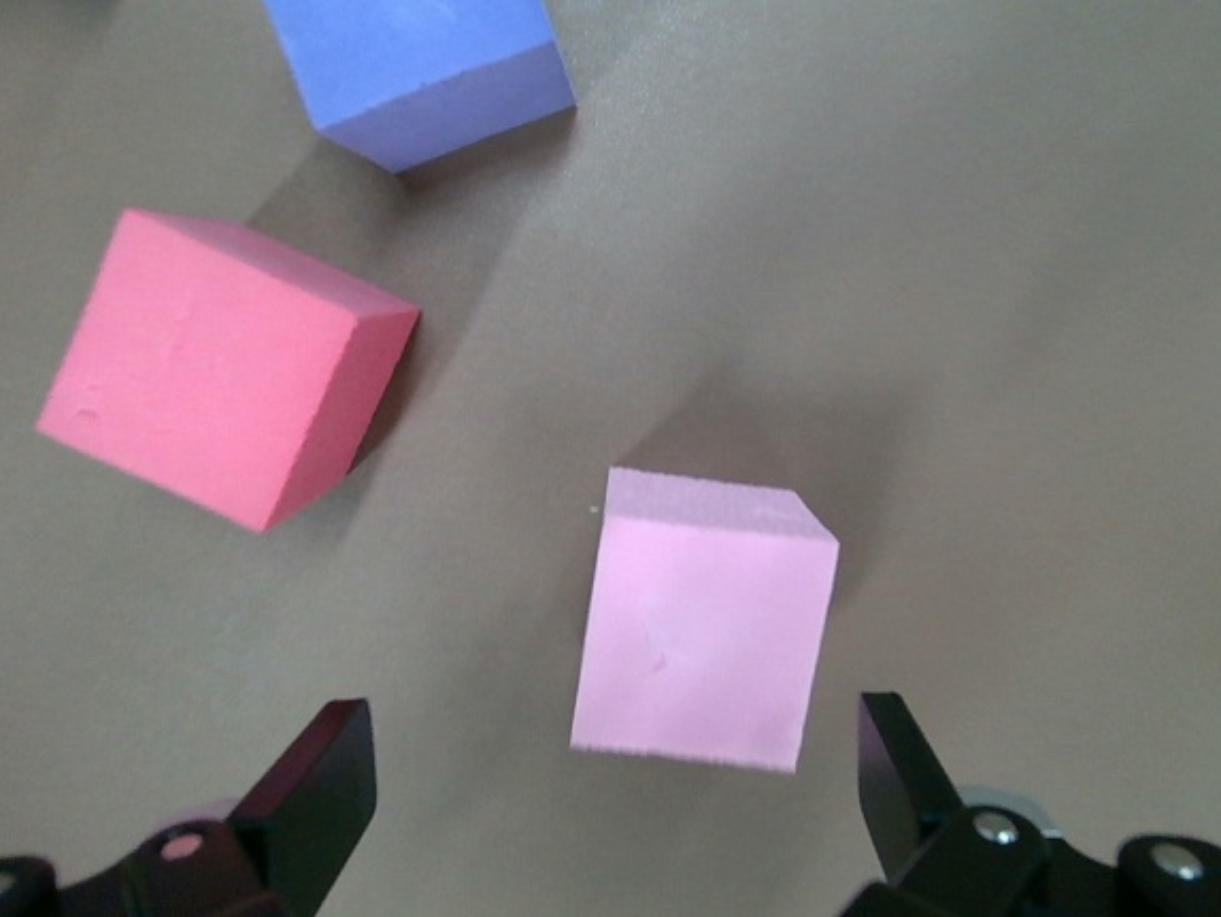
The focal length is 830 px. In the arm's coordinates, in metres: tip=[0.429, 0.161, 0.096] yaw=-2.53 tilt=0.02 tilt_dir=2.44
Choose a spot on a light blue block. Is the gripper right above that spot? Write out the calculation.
Light blue block: at (403, 1)
Where the gripper would land: (625, 623)
Offset right in the image ≈ -0.047 m
Offset up in the image ≈ 0.148 m
Image right, in the arm's axes = (cos(yaw), sin(yaw)) = (cos(-2.53), sin(-2.53)) = (-0.819, -0.574)
Image up, in the arm's axes = (-sin(yaw), cos(yaw)) = (0.574, -0.819)
Move = offset right × image right + offset up × image up = -0.047 × (-0.819, -0.574) + 0.148 × (0.574, -0.819) = (0.123, -0.094) m
New position = tip + move = (0.429, 0.161) + (0.123, -0.094) = (0.552, 0.067) m
Length of the move = √(0.123² + (-0.094)²) = 0.155 m
Lined up (within 0.02 m)? 0.155 ≥ 0.02, so no
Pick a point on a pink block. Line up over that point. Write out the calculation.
Pink block: at (715, 575)
Where the gripper would land: (625, 623)
Offset right in the image ≈ 0.023 m
Offset up in the image ≈ 0.012 m
Image right, in the arm's axes = (cos(yaw), sin(yaw)) = (cos(-2.53), sin(-2.53)) = (-0.819, -0.574)
Image up, in the arm's axes = (-sin(yaw), cos(yaw)) = (0.574, -0.819)
Move = offset right × image right + offset up × image up = 0.023 × (-0.819, -0.574) + 0.012 × (0.574, -0.819) = (-0.012, -0.023) m
New position = tip + move = (0.429, 0.161) + (-0.012, -0.023) = (0.417, 0.138) m
Length of the move = √((-0.012)² + (-0.023)²) = 0.026 m
Lined up before moving (within 0.02 m)? 0.026 ≥ 0.02, so no
